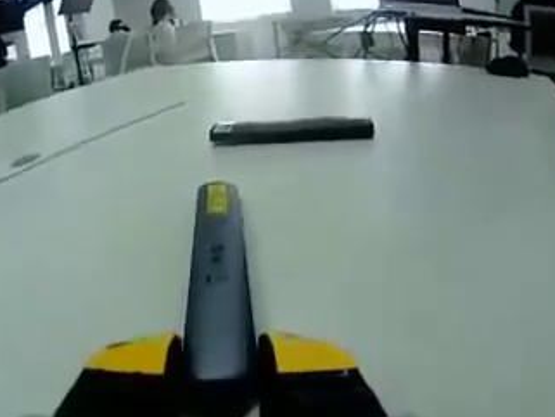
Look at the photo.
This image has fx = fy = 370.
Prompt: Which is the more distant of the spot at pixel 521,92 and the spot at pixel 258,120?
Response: The spot at pixel 521,92

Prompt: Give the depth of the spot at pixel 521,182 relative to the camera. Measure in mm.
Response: Around 223 millimetres

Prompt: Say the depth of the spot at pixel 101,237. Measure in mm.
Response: Around 203 millimetres

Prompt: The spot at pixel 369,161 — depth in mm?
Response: Around 273 millimetres

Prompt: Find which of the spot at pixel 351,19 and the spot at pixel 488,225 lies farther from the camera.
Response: The spot at pixel 351,19

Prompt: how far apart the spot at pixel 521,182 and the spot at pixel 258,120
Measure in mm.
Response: Around 277 millimetres

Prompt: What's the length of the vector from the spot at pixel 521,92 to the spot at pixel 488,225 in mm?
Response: Around 425 millimetres

